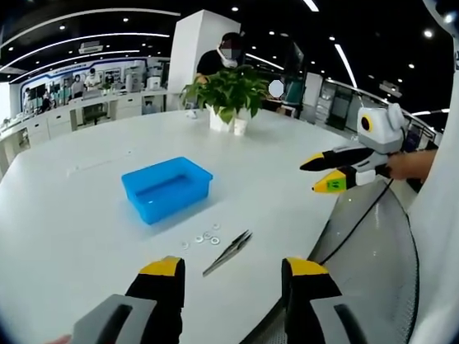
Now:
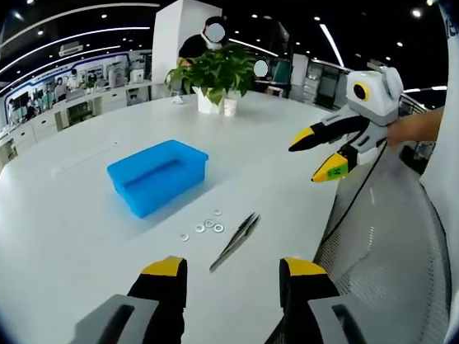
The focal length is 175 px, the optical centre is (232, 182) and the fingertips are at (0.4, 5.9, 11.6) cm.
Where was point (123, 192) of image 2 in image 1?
[134, 200]
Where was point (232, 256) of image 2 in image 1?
[223, 265]
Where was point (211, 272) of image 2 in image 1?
[204, 277]
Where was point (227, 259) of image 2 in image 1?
[219, 267]
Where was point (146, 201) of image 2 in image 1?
[155, 211]
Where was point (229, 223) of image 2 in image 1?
[224, 237]
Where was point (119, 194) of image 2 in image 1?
[131, 201]
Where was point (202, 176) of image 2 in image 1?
[205, 193]
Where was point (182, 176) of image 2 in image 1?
[188, 192]
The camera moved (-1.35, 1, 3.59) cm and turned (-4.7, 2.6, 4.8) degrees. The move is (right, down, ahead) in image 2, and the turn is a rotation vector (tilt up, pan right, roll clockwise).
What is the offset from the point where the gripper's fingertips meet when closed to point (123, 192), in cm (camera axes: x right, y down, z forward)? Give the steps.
Same point in image 1: (134, 200)
Lens distortion: too large to triangulate
Depth by eye ≈ 22.7 cm
Right of the camera ≈ -16.5 cm
Down from the camera ≈ 1.5 cm
Offset = (right, down, depth) − fingertips = (-16.5, 1.5, 22.7) − (0.4, 5.9, 11.6) = (-16.9, -4.4, 11.1) cm
Would closing now pinch that exact spot? no
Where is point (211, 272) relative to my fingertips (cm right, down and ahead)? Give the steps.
Same point in image 1: (204, 277)
Lens distortion: too large to triangulate
Depth by eye ≈ 19.2 cm
Right of the camera ≈ -2.6 cm
Down from the camera ≈ 11.0 cm
Offset = (right, down, depth) − fingertips = (-2.6, 11.0, 19.2) − (0.4, 5.9, 11.6) = (-3.0, 5.1, 7.6) cm
Would closing now pinch that exact spot? no
